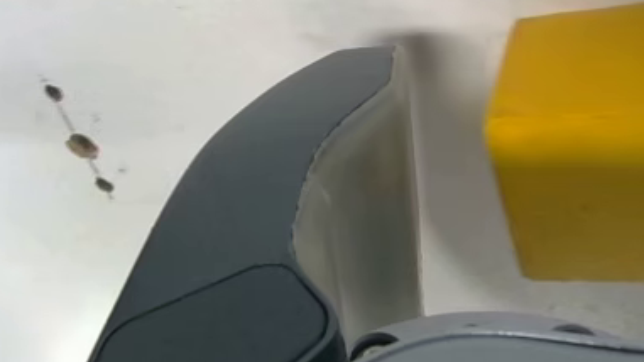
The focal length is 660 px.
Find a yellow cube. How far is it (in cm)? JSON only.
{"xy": [612, 129], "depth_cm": 10.9}
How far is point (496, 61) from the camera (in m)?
0.15
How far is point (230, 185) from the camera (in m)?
0.09
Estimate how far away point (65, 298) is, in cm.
27.5
